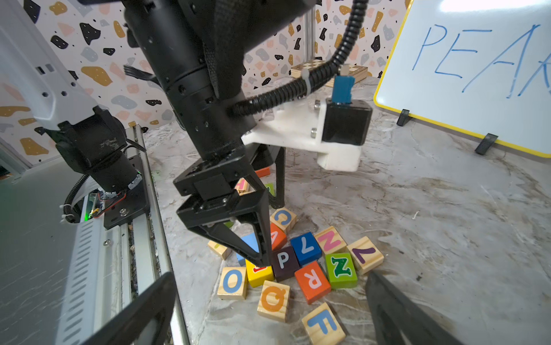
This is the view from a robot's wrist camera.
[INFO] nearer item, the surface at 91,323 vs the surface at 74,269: surface at 91,323
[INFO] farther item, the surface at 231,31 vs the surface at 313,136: surface at 313,136
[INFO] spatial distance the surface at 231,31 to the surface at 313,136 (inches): 3.0
